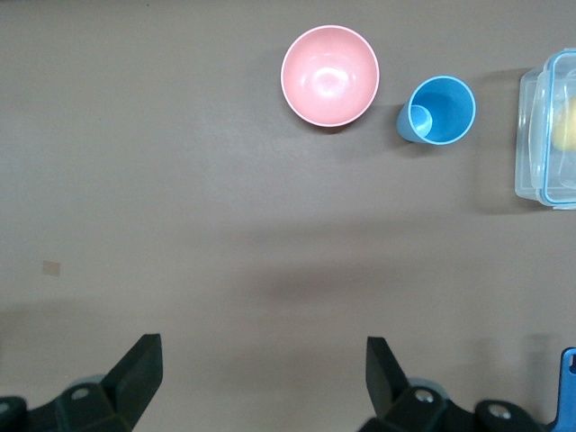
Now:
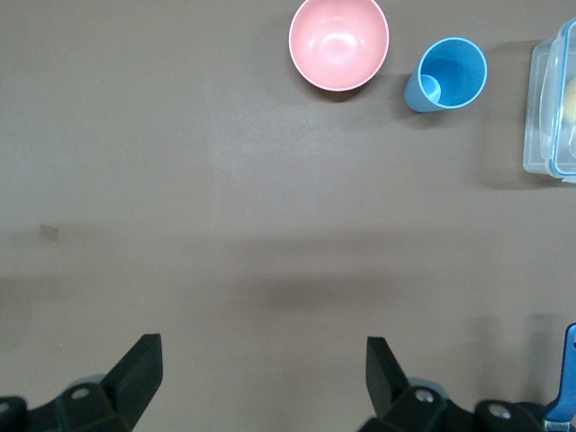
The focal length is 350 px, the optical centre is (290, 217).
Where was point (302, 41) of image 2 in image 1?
[294, 77]
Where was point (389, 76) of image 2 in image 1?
[381, 107]
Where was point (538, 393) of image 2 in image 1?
[538, 413]
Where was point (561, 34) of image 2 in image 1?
[546, 68]
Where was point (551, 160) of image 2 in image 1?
[541, 189]
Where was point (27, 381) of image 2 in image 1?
hidden
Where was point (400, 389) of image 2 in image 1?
on the gripper
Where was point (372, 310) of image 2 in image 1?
[371, 336]
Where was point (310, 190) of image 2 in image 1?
[306, 220]
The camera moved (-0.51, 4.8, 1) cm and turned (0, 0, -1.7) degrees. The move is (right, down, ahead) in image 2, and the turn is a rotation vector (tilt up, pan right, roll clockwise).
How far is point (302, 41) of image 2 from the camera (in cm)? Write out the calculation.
Same point in image 1: (294, 77)
Lens distortion: small
With the camera's turn undone = (294, 77) rotated by (0, 0, 1.7) degrees = (298, 77)
Shift in y = 77 - 41 = 36 px
Pixels from centre = 77 - 217 = -140 px
Depth = (focal length * move down - pixels from centre * move ahead) / shift = (350 * 4.8 - (-140) * 1) / 36 = (1680 - (-140)) / 36 = 1820 / 36 = 50.6 cm
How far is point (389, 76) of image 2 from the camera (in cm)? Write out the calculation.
Same point in image 1: (381, 107)
Lens distortion: small
With the camera's turn undone = (381, 107) rotated by (0, 0, 1.7) degrees = (384, 110)
Shift in y = 110 - 76 = 34 px
Pixels from centre = 110 - 217 = -107 px
Depth = (focal length * move down - pixels from centre * move ahead) / shift = (350 * 4.8 - (-107) * 1) / 34 = (1680 - (-107)) / 34 = 1787 / 34 = 52.6 cm
